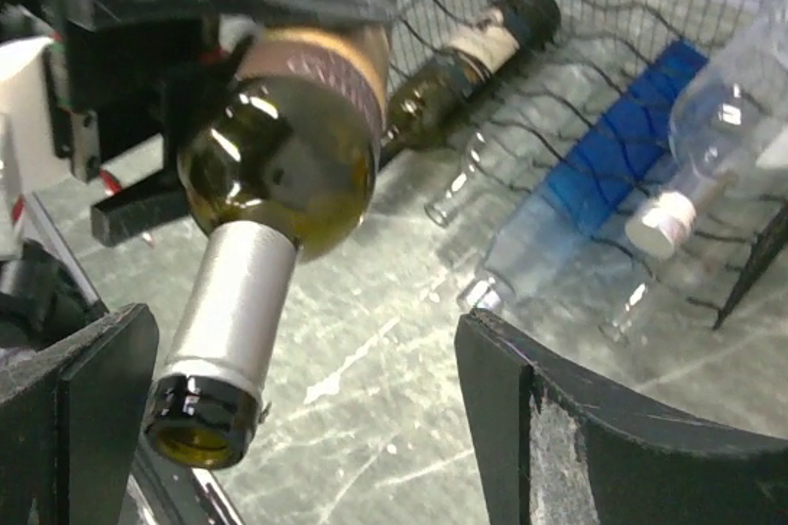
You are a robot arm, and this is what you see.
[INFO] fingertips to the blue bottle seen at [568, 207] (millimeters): 417
